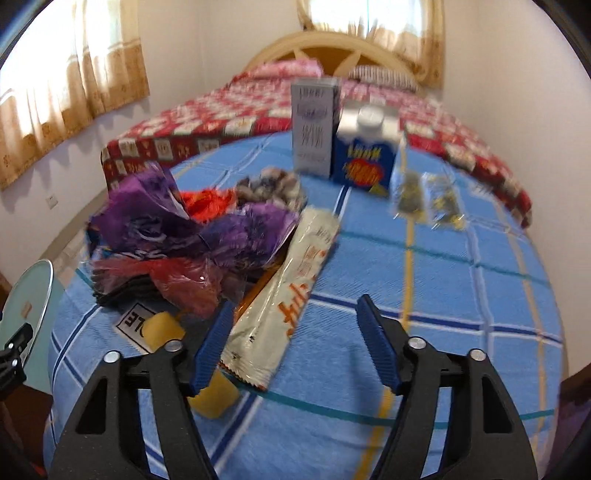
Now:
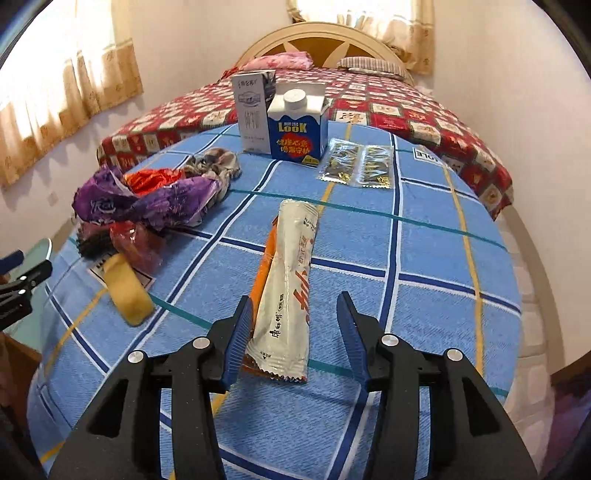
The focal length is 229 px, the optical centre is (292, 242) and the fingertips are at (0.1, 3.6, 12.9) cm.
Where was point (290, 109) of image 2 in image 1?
[363, 133]
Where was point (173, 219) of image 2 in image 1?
[248, 259]
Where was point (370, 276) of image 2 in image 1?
[469, 330]
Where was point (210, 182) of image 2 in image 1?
[285, 213]
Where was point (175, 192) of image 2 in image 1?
[253, 221]
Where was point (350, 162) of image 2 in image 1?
[418, 196]
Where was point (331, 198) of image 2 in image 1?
[416, 242]
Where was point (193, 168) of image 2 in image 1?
[250, 192]
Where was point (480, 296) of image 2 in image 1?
[541, 337]
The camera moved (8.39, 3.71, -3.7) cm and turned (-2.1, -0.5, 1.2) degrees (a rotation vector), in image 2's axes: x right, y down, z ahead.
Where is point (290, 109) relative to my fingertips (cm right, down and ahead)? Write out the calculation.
Same point in image 1: (363, 133)
Lens distortion: too large to triangulate
Estimated depth: about 26.0 cm
Right of the camera: about -0.2 cm
Down from the camera: about -17.2 cm
From the fingertips = (right, down, depth) - fingertips = (-0.2, -17.2, 26.0) - (0.1, 3.6, 12.9) = (-0.3, -20.8, 13.1) cm
If I closed now, would that point be between the fingertips? no
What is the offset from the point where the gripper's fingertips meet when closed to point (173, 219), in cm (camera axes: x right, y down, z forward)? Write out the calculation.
Same point in image 1: (248, 259)
Lens distortion: too large to triangulate
Estimated depth: about 19.1 cm
Right of the camera: about -11.1 cm
Down from the camera: about -2.1 cm
From the fingertips = (right, down, depth) - fingertips = (-11.1, -2.1, 19.1) - (0.1, 3.6, 12.9) = (-11.2, -5.7, 6.2) cm
If I closed now, would that point be between the fingertips? no
